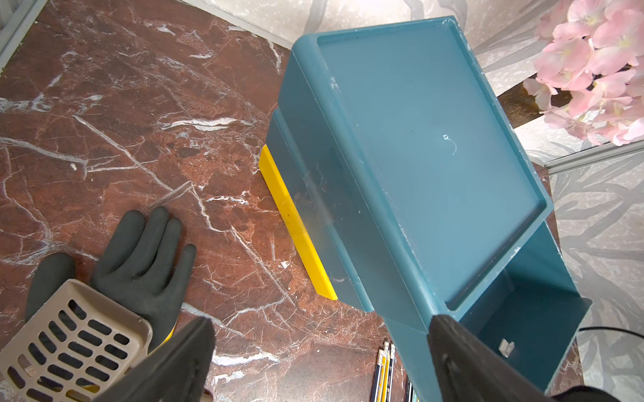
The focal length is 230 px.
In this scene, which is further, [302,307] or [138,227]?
[302,307]

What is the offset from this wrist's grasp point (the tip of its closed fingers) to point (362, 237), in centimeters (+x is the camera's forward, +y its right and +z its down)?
(7.4, 3.1, -2.4)

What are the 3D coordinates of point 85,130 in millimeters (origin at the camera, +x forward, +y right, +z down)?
(283, -296, -82)

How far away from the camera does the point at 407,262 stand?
14.3cm

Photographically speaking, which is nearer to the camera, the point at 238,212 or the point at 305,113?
the point at 305,113

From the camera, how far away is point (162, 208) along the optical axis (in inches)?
10.92

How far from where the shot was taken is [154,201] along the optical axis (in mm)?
293

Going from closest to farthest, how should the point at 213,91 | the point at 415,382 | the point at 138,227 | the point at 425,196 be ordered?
the point at 425,196
the point at 415,382
the point at 138,227
the point at 213,91

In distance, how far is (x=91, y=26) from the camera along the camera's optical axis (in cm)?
31.2

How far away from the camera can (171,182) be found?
0.306 meters

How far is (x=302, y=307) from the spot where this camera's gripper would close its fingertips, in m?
0.256

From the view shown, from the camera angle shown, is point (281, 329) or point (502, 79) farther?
point (502, 79)

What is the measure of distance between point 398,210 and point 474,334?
20.0cm

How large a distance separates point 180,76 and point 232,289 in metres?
0.306

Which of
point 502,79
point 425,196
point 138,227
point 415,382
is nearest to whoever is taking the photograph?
point 425,196

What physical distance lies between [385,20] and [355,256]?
0.408 metres

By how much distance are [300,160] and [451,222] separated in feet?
0.437

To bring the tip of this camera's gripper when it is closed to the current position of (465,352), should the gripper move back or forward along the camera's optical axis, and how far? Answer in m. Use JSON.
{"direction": "back", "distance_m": 0.024}

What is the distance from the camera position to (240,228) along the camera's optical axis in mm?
323

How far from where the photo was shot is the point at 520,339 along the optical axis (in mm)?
216

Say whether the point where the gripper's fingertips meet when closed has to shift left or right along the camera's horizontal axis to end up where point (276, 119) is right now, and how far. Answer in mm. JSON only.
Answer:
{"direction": "left", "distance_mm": 43}

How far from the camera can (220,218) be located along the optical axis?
317mm

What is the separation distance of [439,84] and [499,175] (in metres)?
0.094

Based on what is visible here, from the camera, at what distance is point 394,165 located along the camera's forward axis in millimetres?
160

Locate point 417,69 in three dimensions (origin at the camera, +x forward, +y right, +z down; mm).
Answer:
(192, 83, -105)

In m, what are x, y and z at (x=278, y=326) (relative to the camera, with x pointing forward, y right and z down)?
(0.313, -0.057, 0.165)

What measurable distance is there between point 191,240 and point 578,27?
0.454 meters
